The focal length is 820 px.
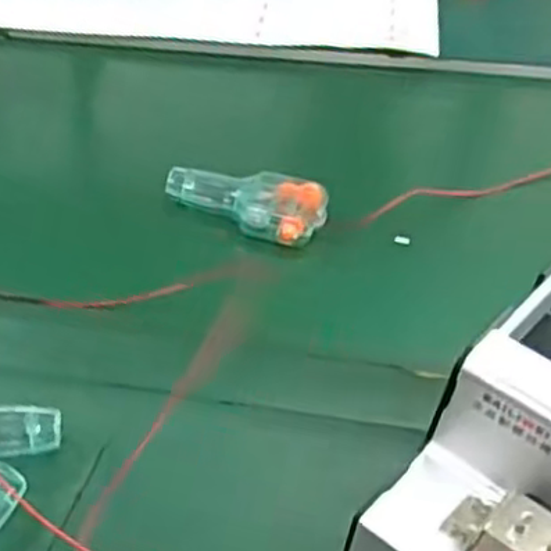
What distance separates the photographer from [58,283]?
2.726 ft

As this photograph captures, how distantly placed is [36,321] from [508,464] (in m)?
0.34

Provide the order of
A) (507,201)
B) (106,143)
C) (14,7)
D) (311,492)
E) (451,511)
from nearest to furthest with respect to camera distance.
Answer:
(451,511), (311,492), (507,201), (14,7), (106,143)

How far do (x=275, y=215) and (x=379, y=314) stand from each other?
11.1cm

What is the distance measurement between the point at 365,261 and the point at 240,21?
0.36m

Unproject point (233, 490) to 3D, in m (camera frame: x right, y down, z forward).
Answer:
(-0.023, 0.125, 0.464)

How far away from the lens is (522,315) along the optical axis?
0.39 m

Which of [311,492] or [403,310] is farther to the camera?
[403,310]

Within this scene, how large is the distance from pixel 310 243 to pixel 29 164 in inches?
22.79

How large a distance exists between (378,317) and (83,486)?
0.842 feet

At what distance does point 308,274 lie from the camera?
633mm

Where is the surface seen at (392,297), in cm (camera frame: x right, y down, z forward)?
(8.3, 2.0, 62.7)

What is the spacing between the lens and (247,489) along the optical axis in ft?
1.53

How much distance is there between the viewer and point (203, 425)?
48.7 centimetres

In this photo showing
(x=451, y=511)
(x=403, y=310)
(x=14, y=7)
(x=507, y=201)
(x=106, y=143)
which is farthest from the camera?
(x=106, y=143)

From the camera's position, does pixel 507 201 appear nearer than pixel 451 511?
No

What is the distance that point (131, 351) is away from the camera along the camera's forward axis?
1.912 ft

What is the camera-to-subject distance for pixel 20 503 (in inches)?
16.99

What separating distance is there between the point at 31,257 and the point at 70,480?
440mm

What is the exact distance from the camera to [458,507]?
15.01 inches

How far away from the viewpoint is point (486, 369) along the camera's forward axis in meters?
0.36

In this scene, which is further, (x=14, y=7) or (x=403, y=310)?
(x=14, y=7)

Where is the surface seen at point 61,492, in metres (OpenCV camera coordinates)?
(-0.124, 0.125, 0.451)
